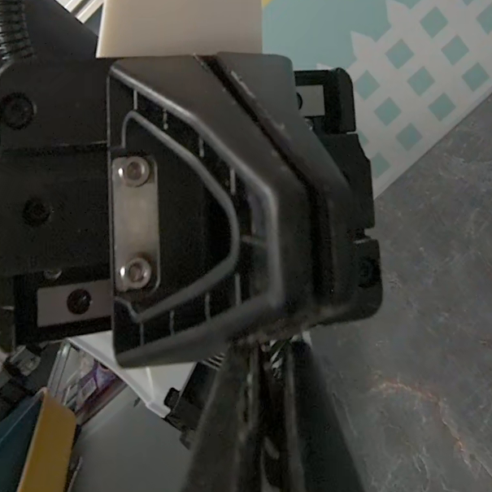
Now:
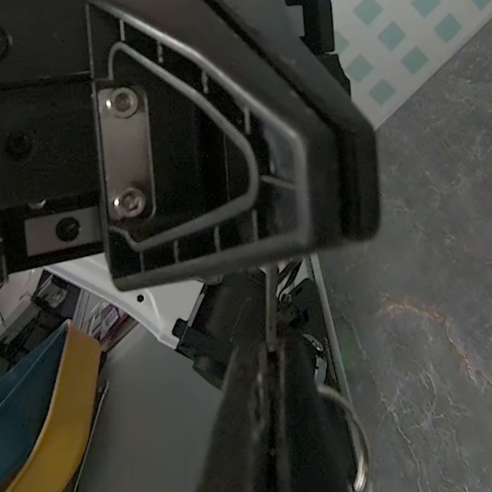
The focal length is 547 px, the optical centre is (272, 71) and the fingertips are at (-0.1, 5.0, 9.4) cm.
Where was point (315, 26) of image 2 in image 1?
[336, 106]
